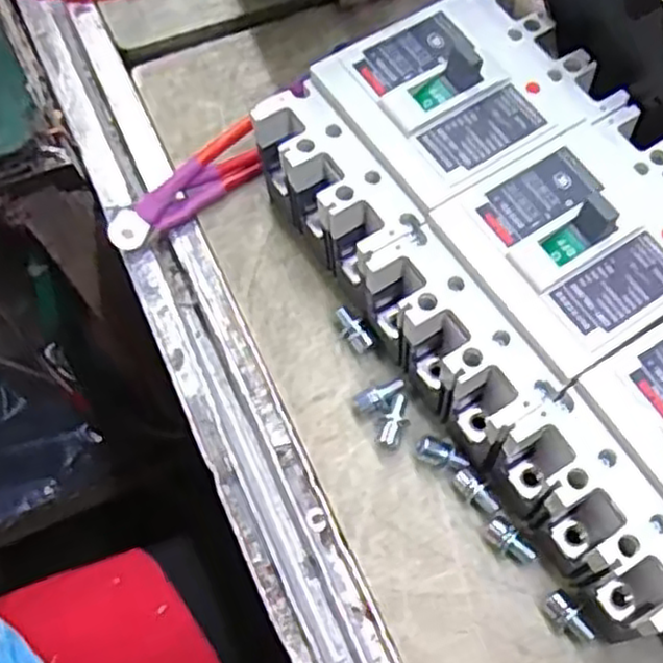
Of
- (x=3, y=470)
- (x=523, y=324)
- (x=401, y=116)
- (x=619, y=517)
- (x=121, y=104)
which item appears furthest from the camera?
(x=3, y=470)

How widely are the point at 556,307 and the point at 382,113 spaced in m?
0.115

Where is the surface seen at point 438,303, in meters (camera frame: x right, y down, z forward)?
(0.044, -0.011, 0.308)

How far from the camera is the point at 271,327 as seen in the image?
0.377 meters

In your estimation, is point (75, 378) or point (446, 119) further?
point (75, 378)

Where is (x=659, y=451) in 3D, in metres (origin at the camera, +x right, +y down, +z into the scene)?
(0.122, 0.045, 0.269)

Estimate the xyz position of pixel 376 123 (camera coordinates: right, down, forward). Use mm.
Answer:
(21, -89, 340)

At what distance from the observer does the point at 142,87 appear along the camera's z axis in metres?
0.447

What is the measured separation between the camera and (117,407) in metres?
0.756

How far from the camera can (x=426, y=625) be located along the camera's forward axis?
0.310 m

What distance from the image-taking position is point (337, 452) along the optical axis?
1.133ft

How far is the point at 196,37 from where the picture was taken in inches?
18.03

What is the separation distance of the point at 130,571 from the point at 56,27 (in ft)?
1.009

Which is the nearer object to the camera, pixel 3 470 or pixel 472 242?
pixel 472 242

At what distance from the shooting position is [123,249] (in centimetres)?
39.0

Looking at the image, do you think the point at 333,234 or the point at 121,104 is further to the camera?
the point at 121,104

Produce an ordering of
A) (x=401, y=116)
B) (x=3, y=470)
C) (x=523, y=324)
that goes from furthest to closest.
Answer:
(x=3, y=470), (x=401, y=116), (x=523, y=324)

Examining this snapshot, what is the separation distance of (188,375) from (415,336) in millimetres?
116

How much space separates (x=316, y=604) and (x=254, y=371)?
11.3cm

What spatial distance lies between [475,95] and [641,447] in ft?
0.559

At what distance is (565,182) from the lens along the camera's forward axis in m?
0.322

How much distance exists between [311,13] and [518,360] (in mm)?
275

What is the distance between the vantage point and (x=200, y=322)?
1.296ft
